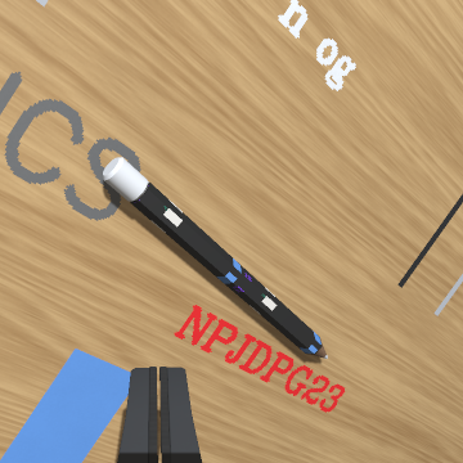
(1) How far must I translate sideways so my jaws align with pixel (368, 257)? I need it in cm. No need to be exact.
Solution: I'd say 8 cm right.
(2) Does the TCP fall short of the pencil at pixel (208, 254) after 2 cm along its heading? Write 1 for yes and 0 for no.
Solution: 1
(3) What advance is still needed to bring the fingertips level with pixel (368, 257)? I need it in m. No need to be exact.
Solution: Close to 0.07 m.
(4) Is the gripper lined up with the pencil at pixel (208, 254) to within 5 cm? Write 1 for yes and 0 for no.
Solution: 1
